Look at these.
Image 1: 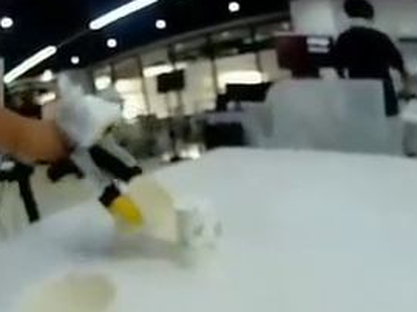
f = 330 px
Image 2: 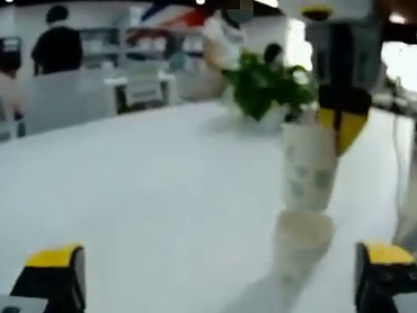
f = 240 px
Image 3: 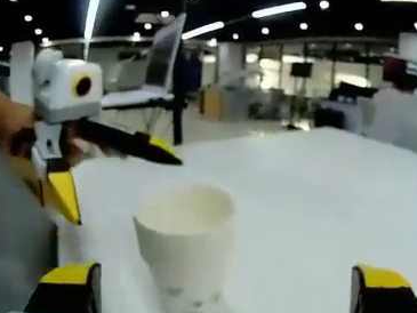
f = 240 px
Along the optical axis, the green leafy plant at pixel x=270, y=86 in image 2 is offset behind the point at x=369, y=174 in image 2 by 20 centimetres.
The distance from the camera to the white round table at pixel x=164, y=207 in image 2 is 47 centimetres.
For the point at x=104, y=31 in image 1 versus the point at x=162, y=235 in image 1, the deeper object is the point at x=104, y=31 in image 1.
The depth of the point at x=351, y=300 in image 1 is 31 centimetres.
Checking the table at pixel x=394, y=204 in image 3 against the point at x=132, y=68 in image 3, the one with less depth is the table at pixel x=394, y=204 in image 3.
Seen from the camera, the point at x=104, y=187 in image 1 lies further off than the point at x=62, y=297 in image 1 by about 22 centimetres.
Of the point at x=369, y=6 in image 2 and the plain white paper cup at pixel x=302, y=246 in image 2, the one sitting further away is the plain white paper cup at pixel x=302, y=246 in image 2.
